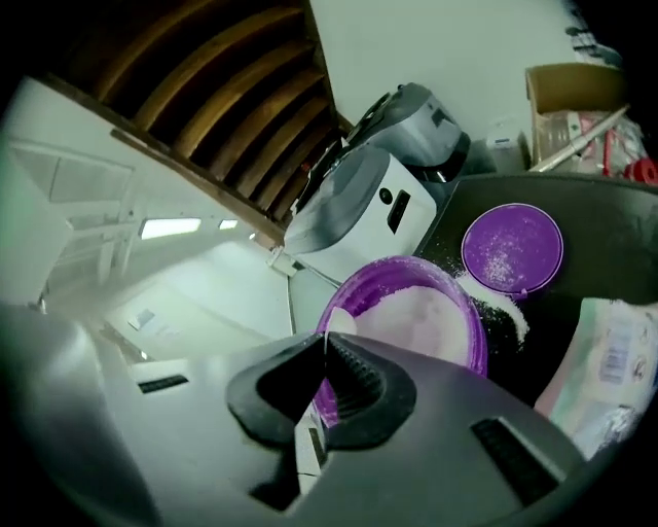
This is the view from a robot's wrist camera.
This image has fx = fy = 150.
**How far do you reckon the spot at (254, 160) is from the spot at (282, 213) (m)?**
0.627 m

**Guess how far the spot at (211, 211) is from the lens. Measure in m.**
2.659 m

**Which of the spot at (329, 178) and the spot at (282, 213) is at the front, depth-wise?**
The spot at (329, 178)

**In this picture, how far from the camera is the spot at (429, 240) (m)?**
0.305 m

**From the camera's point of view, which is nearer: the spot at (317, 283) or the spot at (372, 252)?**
The spot at (372, 252)

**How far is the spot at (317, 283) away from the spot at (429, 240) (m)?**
2.617 m

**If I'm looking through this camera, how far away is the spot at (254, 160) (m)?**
1.017 m

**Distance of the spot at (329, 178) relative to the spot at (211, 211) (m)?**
3.357 m

